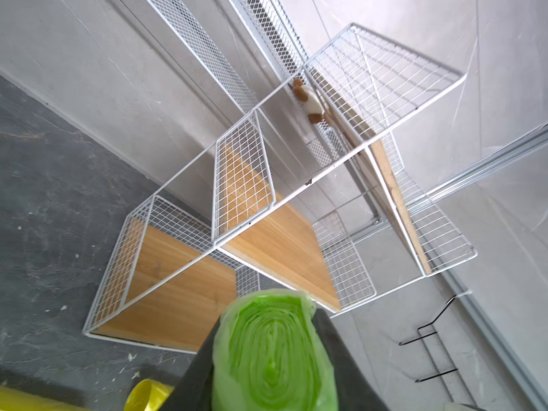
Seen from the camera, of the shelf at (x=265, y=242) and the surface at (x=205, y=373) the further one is the shelf at (x=265, y=242).
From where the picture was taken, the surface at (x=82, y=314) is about 317 mm away.
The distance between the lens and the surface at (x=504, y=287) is 556 mm.
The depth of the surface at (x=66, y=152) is 400 mm.
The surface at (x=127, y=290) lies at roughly 298 mm from the camera.
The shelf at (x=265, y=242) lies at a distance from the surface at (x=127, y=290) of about 186 mm.
